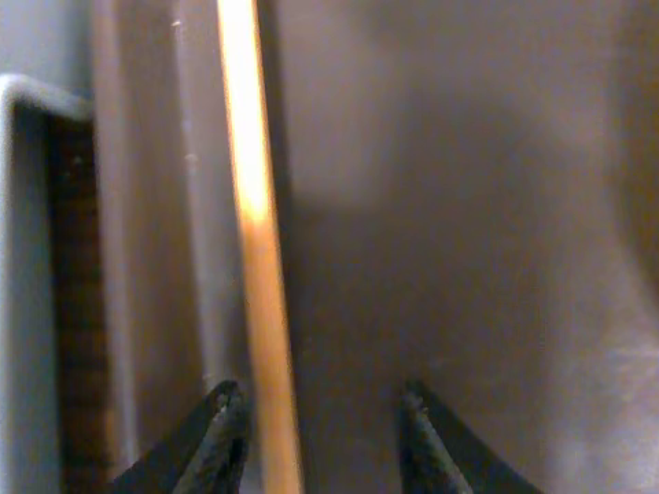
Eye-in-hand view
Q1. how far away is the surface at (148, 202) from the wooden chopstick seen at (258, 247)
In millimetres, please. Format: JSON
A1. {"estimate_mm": 27}

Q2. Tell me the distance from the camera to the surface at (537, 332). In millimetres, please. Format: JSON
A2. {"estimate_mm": 92}

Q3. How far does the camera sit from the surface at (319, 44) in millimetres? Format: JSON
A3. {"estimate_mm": 103}

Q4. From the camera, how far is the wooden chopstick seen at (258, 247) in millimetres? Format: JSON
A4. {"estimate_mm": 96}

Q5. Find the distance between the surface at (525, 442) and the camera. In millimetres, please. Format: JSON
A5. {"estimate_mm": 91}

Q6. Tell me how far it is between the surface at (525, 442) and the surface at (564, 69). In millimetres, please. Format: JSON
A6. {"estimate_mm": 78}

